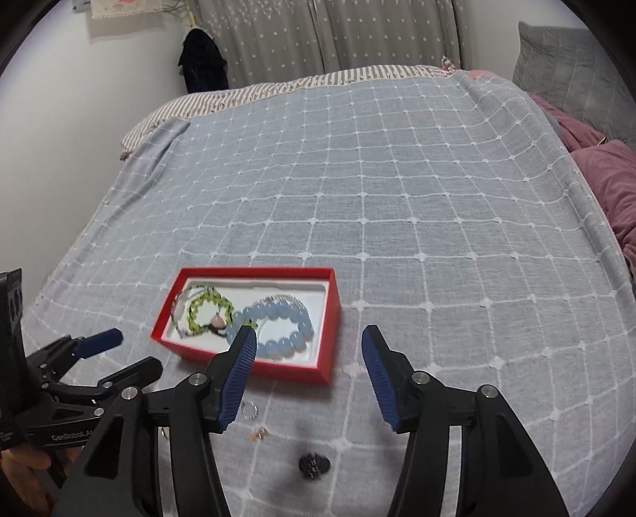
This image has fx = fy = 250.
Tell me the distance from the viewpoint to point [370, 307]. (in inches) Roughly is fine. about 10 inches
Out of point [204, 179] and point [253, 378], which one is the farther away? point [204, 179]
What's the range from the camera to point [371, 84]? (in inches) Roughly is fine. about 24 inches
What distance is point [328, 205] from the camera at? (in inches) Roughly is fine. about 16 inches
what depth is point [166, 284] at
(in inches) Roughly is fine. about 13 inches
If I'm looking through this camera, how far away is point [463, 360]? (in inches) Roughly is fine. about 8 inches
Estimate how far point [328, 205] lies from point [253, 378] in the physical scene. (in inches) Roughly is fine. about 11 inches
